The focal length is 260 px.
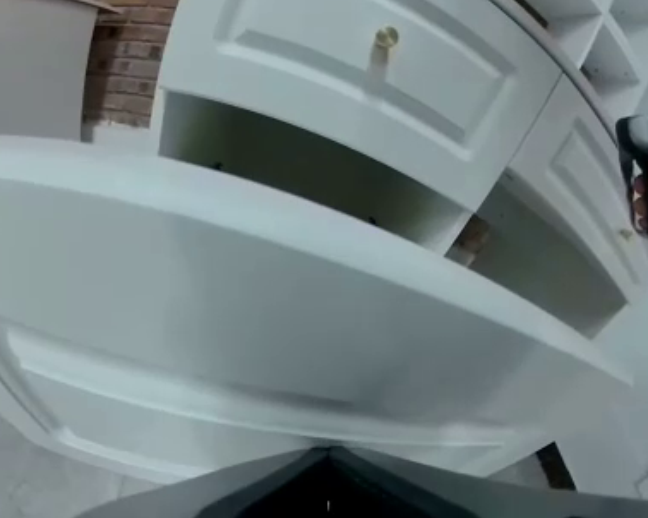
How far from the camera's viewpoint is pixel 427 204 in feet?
1.377

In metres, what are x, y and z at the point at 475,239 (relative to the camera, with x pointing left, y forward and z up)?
(-0.669, 1.087, 0.113)

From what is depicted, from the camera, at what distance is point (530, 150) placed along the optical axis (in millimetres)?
275

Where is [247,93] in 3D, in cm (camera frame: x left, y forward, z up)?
(7.4, 24.8, 16.8)

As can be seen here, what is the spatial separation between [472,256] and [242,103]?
3.801ft

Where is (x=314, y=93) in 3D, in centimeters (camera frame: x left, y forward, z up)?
(0.9, 25.2, 16.6)

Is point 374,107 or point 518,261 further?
point 518,261

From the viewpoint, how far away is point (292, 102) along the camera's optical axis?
256 mm

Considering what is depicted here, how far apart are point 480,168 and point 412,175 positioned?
0.086m

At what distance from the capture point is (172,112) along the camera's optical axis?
0.912 feet

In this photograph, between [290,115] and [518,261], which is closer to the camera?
[290,115]

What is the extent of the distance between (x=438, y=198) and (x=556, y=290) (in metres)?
0.640

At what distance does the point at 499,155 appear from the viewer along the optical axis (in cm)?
28.1

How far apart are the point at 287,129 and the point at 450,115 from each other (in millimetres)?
434

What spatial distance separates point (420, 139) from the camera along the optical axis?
27.6cm

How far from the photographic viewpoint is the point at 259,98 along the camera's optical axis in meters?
0.252

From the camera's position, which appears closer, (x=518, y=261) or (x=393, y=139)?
(x=393, y=139)

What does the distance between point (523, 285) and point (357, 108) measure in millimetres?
871

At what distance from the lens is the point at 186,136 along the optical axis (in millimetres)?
355

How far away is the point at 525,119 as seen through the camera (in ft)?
0.843

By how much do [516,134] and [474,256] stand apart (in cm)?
96.9
